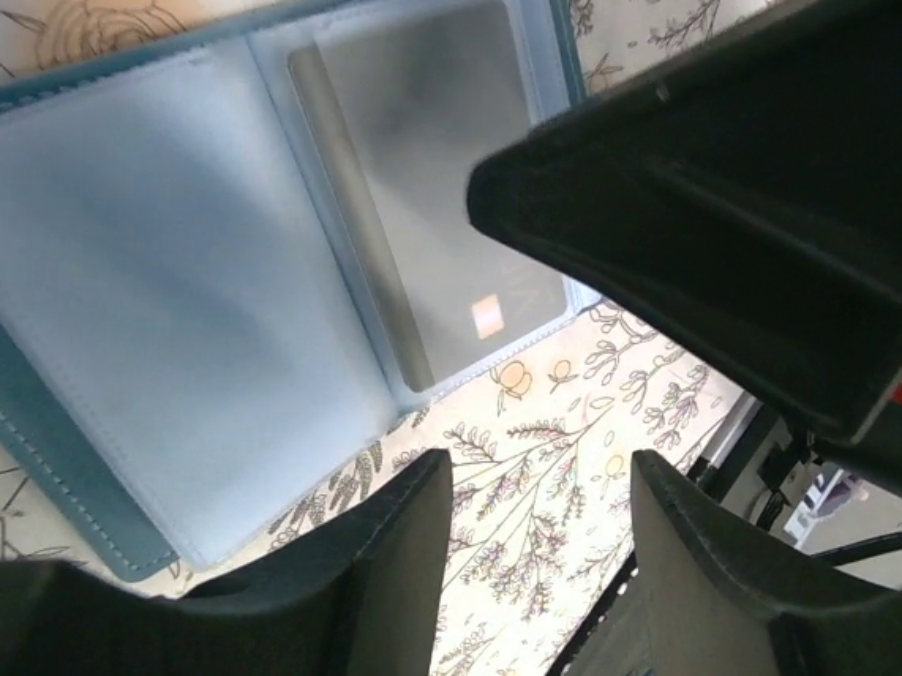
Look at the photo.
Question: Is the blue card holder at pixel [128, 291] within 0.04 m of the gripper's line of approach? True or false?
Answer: false

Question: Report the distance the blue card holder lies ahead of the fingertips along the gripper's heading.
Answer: 0.015 m

